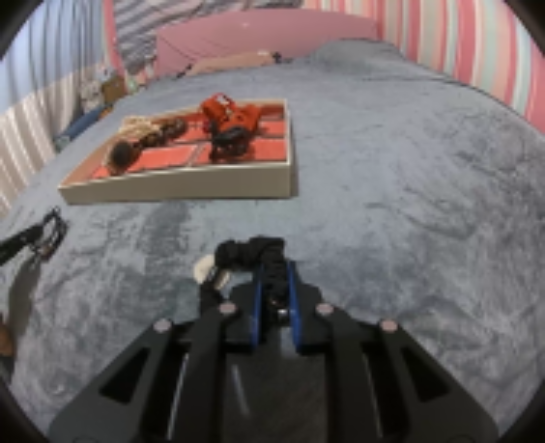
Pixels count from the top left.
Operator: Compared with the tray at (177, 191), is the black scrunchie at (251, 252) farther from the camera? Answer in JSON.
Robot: {"value": false}
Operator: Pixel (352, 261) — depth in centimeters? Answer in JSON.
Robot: {"value_cm": 13.6}
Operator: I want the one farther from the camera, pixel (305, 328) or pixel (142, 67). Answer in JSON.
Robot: {"value": "pixel (142, 67)"}
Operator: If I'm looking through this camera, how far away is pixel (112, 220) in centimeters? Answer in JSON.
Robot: {"value_cm": 17.4}
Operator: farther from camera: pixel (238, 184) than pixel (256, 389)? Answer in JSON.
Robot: {"value": true}
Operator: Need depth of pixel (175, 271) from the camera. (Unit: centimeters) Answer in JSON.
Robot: {"value_cm": 13.7}
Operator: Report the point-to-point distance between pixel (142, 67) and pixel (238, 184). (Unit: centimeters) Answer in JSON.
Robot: {"value_cm": 228.8}
